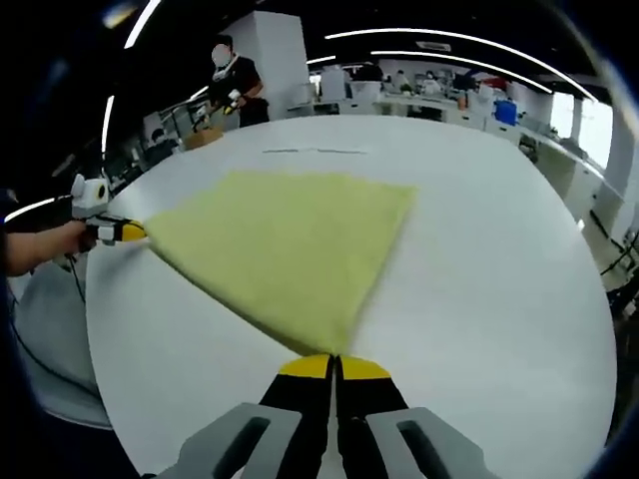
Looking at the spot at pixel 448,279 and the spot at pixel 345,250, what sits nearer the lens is the spot at pixel 448,279.
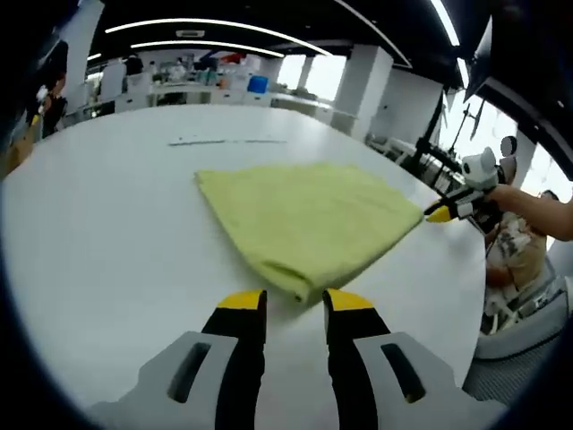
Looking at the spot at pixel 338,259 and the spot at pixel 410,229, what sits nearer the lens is the spot at pixel 338,259.
